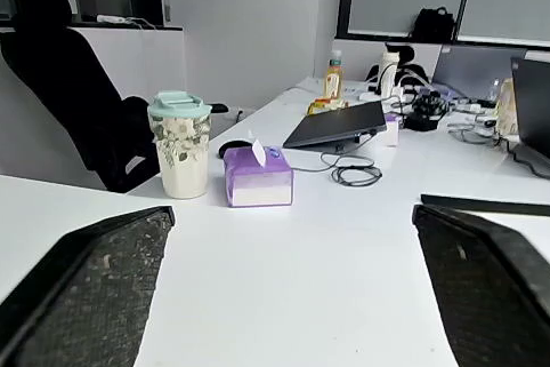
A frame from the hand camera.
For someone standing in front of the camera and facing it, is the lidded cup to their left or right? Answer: right
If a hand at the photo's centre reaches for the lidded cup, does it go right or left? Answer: left
